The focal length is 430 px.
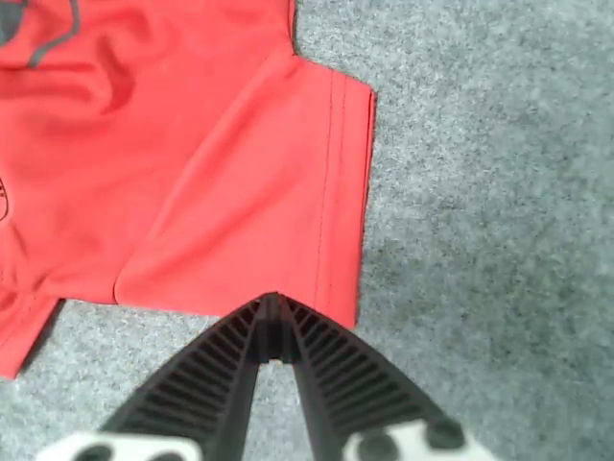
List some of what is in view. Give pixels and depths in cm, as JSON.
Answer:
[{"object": "red shirt", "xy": [192, 145], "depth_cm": 19.2}, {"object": "sleeve", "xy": [270, 192], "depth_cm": 18.9}]

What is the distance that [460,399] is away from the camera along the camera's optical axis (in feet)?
0.592

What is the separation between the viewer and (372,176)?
18.9 centimetres

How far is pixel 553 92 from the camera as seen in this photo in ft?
0.605

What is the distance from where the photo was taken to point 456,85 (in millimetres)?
188

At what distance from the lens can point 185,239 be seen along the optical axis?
190 millimetres

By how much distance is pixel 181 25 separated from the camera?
19.2 centimetres

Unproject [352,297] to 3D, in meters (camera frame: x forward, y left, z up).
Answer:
(0.184, -0.020, -0.028)

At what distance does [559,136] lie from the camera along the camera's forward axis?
18.3 cm

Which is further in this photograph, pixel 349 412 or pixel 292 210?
pixel 292 210

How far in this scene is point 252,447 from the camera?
0.611ft

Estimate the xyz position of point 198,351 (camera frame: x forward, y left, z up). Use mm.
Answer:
(101, 25, -28)

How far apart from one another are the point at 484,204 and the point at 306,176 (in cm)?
7.7

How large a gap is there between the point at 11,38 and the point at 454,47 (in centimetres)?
18.5

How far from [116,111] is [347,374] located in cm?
16.1

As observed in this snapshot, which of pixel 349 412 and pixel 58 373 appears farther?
pixel 58 373

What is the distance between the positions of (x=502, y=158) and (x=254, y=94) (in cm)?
11.0
